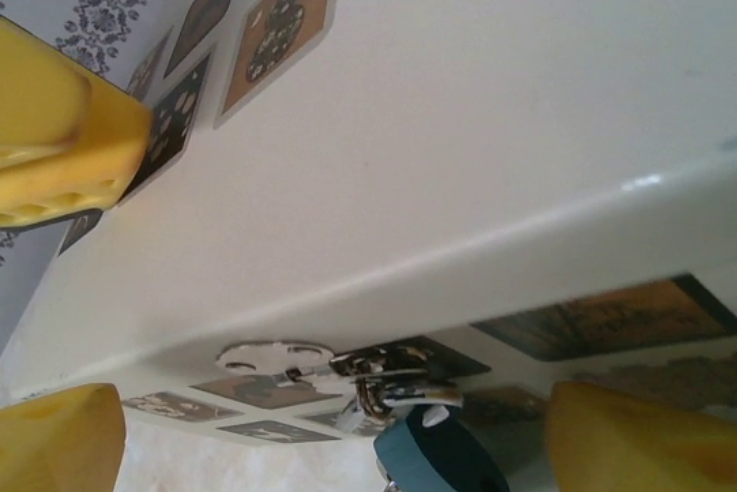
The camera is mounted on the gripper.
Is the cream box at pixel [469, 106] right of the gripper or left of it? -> Right
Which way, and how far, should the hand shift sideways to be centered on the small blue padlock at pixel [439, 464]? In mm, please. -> Right by 21 mm
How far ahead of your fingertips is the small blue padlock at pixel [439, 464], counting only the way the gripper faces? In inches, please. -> 0.2 in
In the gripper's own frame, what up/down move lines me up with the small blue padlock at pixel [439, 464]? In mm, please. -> Down by 21 mm
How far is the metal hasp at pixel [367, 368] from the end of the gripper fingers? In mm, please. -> 14 mm
